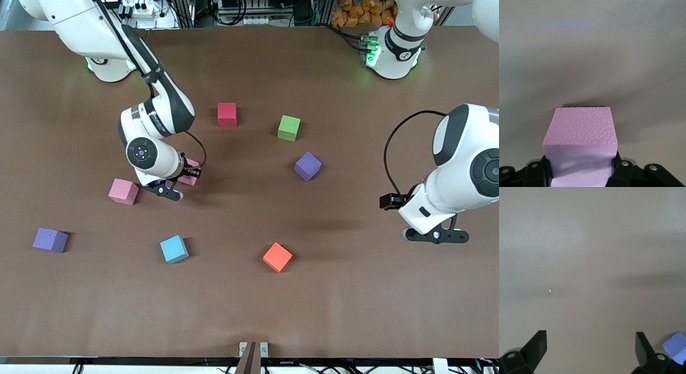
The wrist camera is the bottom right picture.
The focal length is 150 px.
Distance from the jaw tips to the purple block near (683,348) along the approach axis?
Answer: 187 mm.
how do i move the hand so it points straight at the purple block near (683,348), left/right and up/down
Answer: 208 mm right, 115 mm down.
